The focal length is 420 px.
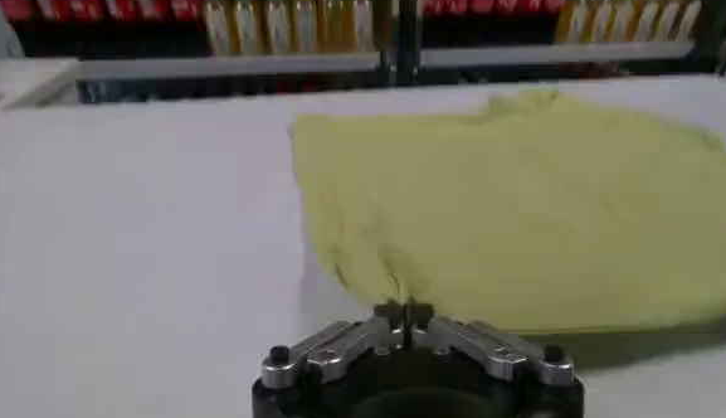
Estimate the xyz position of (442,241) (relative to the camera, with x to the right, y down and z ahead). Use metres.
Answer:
(0.058, 0.023, 0.303)

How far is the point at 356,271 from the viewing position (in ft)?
0.871

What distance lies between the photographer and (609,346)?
249mm

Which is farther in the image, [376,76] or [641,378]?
[376,76]

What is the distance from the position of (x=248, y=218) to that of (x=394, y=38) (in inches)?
31.17

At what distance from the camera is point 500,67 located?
4.458 ft

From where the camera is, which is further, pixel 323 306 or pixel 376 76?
pixel 376 76

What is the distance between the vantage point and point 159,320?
0.881 feet

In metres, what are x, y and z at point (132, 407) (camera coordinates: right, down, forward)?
(-0.120, 0.104, 0.220)

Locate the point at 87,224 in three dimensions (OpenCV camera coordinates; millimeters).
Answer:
(-231, 13, 355)

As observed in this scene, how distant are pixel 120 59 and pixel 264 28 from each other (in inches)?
14.05

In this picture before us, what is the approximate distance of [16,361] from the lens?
243mm

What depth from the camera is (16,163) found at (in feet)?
1.464

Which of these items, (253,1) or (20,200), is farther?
(253,1)

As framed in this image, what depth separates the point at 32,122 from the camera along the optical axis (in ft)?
1.756

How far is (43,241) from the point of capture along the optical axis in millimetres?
336

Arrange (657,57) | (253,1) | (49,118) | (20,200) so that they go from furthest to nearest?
(657,57) > (253,1) > (49,118) > (20,200)

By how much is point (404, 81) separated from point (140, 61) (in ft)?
2.130

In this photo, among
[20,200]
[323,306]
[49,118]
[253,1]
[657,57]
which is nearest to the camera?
[323,306]

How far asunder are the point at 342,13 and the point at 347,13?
13 millimetres

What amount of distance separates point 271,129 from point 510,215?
32.1cm

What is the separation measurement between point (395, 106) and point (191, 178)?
303mm

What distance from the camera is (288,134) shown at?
510mm
